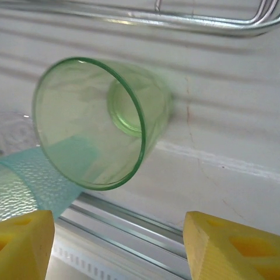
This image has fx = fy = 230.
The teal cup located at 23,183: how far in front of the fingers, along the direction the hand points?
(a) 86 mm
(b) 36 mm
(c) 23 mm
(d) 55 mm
(a) 86 mm
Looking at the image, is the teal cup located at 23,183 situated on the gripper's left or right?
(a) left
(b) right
(a) left
